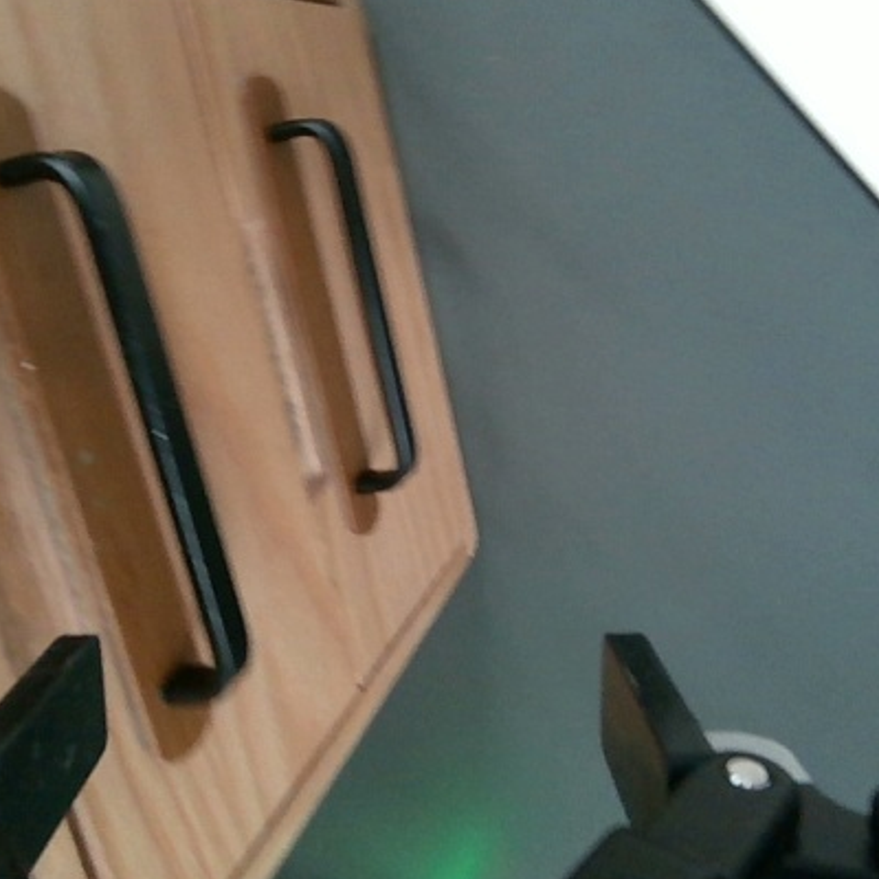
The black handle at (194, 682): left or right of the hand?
Left.
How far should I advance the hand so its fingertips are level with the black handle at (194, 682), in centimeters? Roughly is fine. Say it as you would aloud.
Ten centimetres.
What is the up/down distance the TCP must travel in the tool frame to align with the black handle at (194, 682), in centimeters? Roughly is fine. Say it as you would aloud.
Down six centimetres.
